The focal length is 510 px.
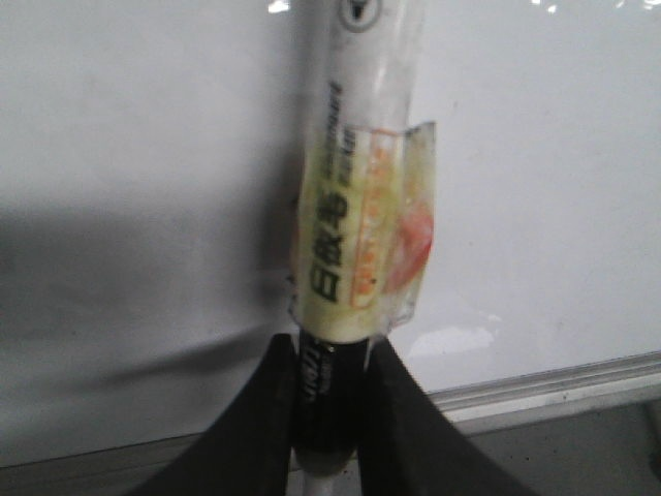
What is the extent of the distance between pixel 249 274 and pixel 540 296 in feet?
0.269

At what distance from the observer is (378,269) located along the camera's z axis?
9.1cm

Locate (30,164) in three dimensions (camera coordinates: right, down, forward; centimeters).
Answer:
(-5.7, -1.2, 9.8)

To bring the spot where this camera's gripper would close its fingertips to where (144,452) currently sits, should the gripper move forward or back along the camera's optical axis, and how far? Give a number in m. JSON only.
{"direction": "forward", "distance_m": 0.022}

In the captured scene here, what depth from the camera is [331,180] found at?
0.280 feet

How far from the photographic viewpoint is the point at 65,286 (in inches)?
4.39

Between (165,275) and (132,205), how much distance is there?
1.8 centimetres

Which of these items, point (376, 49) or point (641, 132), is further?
point (641, 132)

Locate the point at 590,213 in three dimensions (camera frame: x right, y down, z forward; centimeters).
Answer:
(6.7, -0.4, 13.3)

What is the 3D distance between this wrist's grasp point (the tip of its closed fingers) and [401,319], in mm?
21

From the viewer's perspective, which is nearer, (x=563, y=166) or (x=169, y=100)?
(x=169, y=100)

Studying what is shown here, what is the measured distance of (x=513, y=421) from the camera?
16.8cm

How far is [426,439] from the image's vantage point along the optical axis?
7.4 cm

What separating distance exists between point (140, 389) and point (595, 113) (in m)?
0.128

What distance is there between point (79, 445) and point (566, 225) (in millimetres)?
138

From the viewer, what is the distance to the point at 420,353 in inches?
5.71

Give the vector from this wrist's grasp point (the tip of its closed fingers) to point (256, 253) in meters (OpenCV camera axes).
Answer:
(-0.017, -0.027, 0.001)

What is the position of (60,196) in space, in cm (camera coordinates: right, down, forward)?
(-5.4, -0.6, 10.2)

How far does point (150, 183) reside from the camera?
0.104m

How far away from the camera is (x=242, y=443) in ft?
0.236

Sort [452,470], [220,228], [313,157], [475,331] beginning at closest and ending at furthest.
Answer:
1. [452,470]
2. [313,157]
3. [220,228]
4. [475,331]

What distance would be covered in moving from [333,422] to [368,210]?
0.042m

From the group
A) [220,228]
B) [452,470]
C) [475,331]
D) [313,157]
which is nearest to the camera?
[452,470]

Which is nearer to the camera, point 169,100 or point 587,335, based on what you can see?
point 169,100

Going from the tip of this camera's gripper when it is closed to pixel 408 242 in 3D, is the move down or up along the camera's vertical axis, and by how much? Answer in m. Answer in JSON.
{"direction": "up", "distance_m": 0.030}

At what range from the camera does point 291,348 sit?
0.340 ft

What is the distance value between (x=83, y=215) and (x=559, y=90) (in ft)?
0.345
